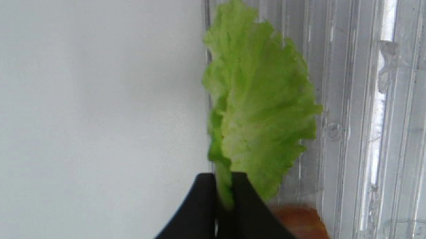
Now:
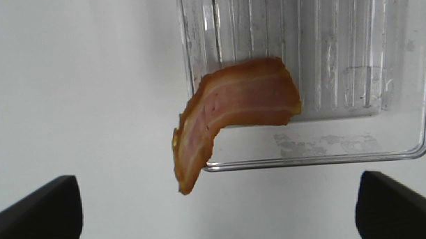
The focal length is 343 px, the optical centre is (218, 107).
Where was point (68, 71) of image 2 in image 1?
[59, 207]
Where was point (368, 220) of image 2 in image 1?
on the gripper
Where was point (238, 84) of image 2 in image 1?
out of view
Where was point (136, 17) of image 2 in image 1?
[149, 153]
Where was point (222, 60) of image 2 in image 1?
hidden
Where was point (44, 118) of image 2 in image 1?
out of view
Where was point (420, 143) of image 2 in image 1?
out of view
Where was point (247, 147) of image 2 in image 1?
out of view
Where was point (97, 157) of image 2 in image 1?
out of view
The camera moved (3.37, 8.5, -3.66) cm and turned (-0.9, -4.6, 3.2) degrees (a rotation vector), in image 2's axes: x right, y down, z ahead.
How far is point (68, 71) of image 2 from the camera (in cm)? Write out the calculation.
Match in image 1: (59, 207)
Lens distortion: small
With the camera's turn undone = (59, 207) rotated by (0.9, 4.6, -3.2) degrees = (97, 206)
Shift in y = 206 − 71 = 135 px
Pixels from centre = 206 − 107 = 99 px
Depth = (focal length × move down − pixels from centre × move ahead) ÷ shift = (343 × 8.5 − 99 × (-3.66)) ÷ 135 = (2915.5 − (-362.34)) ÷ 135 = 3277.84 ÷ 135 = 24.3 cm
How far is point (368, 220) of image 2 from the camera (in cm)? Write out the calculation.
Match in image 1: it moves with the camera, so can't triangulate
Estimated depth ≈ 11.4 cm
